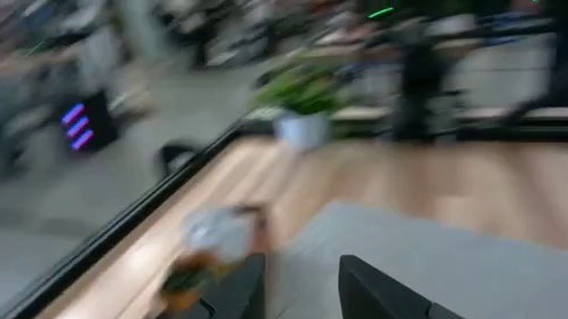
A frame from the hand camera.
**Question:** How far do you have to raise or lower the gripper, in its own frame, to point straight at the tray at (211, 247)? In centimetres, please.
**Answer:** Down: 10.4 cm

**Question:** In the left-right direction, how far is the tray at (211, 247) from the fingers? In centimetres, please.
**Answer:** Left: 7.4 cm

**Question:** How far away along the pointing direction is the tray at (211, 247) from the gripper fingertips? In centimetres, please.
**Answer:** 23.1 cm

